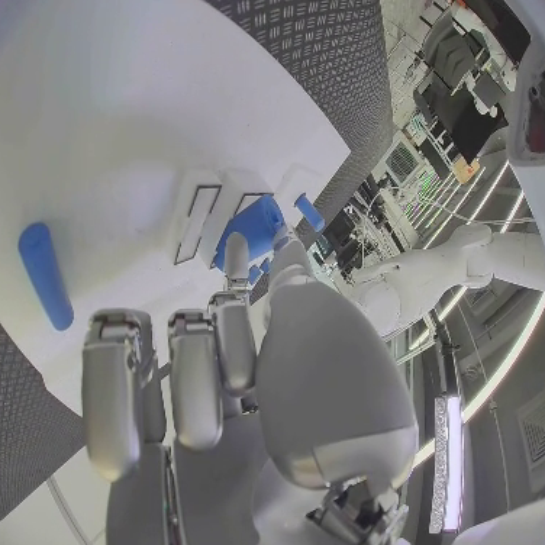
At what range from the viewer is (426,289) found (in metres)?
0.301

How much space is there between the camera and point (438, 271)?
29.9 centimetres

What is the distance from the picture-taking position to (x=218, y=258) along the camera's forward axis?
155 millimetres

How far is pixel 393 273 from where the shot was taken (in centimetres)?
31.1

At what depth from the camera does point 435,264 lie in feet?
0.994

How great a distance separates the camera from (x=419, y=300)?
0.301 meters

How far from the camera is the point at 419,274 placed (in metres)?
0.304
